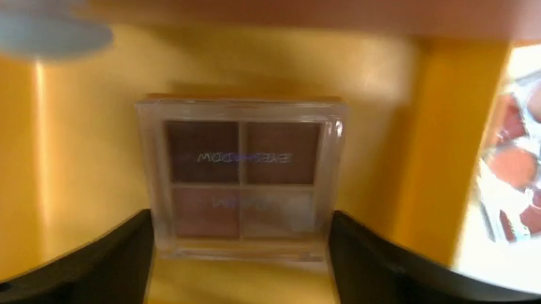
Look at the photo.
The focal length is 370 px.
**Give your best guess for how wide the square brown eyeshadow palette is.**
~2.7 inches.

